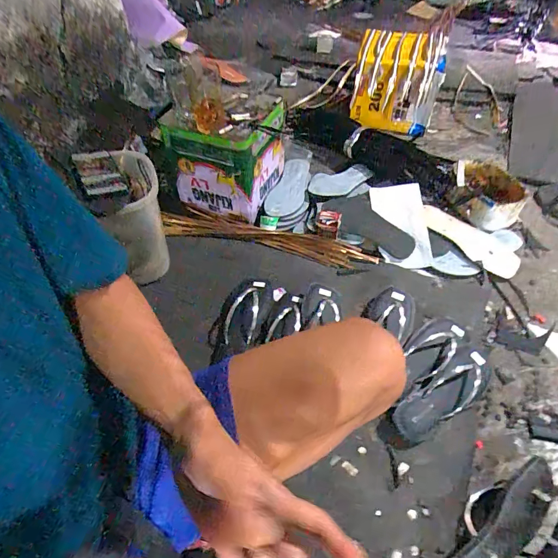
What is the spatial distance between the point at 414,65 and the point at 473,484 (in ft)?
3.660

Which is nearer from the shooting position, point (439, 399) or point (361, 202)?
point (439, 399)

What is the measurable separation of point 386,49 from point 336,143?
0.308 m

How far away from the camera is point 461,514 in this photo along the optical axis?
580mm

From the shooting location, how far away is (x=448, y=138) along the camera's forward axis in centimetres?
126.2

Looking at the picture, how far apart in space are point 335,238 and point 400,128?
588 mm

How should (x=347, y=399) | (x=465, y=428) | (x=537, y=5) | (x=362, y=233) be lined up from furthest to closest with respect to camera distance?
(x=537, y=5) → (x=362, y=233) → (x=465, y=428) → (x=347, y=399)

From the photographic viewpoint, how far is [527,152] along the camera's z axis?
132.6cm

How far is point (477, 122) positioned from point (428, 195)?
0.440m

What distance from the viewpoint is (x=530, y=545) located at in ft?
1.779

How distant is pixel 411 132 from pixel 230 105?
2.187ft

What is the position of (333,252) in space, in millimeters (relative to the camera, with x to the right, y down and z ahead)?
(133, -64, 933)

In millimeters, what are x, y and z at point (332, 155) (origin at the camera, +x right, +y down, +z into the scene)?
(170, -390, 1216)

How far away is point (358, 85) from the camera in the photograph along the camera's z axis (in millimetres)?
1219

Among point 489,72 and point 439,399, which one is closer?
point 439,399

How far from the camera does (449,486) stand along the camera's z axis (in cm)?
59.8

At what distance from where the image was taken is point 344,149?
1174mm

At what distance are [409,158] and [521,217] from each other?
32.2 centimetres

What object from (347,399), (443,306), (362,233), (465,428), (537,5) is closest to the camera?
(347,399)

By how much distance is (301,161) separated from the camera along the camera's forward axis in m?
1.177

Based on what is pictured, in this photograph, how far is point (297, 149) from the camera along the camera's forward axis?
124.0 cm

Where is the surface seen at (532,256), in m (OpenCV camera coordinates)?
(0.613, -0.055, 0.932)
